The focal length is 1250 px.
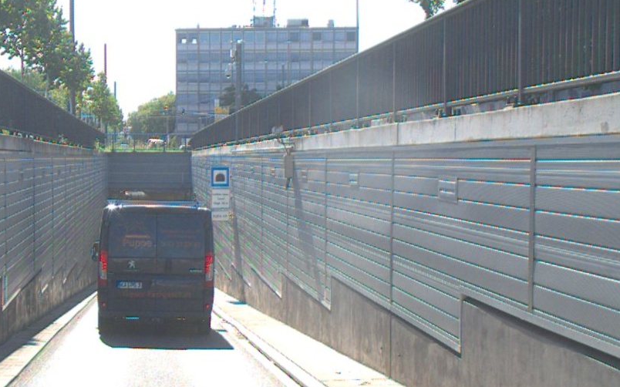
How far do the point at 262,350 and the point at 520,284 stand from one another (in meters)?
9.70

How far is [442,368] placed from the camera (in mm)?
12020

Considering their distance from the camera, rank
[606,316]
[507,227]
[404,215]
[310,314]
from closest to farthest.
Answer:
[606,316]
[507,227]
[404,215]
[310,314]

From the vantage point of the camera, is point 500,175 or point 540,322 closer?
point 540,322

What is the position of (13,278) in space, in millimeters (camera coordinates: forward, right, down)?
(19461, -4712, 1289)

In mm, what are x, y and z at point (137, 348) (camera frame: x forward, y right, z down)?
(18892, -2634, 2271)

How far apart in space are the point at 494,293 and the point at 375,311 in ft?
17.0

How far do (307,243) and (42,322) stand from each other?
610 centimetres

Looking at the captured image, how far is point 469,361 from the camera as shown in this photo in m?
11.0

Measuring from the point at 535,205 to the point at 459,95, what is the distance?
10.6 ft

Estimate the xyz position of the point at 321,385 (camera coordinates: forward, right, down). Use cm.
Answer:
(1382, 13, 203)

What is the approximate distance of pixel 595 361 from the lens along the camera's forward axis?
8075 millimetres

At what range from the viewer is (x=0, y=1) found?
27.9 m

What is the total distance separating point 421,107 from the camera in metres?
13.9

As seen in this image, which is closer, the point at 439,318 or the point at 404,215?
the point at 439,318

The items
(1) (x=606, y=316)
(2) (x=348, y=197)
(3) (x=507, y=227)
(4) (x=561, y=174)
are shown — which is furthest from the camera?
(2) (x=348, y=197)

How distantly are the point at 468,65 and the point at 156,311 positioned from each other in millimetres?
10102

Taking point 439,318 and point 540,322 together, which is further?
point 439,318

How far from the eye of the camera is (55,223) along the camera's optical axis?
94.4ft

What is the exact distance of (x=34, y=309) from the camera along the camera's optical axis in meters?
22.9

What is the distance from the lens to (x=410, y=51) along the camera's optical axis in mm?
14419

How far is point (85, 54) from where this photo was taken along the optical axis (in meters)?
57.5

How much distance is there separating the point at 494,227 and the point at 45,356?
866 centimetres
